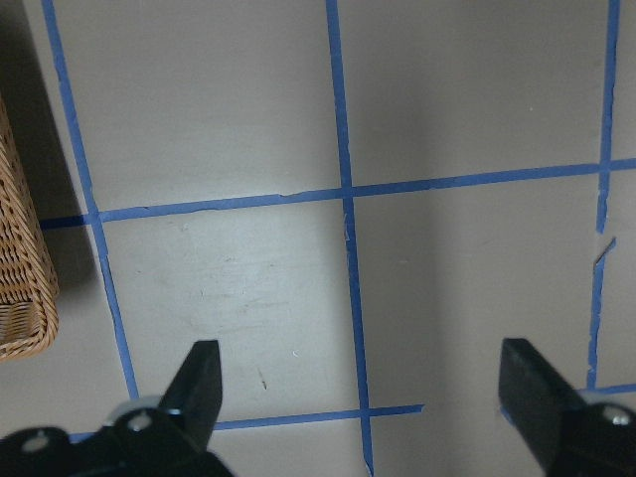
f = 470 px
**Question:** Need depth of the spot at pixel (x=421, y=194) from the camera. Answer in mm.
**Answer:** 431 millimeters

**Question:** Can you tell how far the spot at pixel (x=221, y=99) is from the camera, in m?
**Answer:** 0.407 meters

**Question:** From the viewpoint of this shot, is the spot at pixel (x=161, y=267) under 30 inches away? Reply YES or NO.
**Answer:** YES

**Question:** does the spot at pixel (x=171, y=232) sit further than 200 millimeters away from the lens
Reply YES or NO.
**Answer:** YES

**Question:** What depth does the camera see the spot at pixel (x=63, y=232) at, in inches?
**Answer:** 17.2 inches

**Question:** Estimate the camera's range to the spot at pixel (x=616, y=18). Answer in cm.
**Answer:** 39.4 centimeters

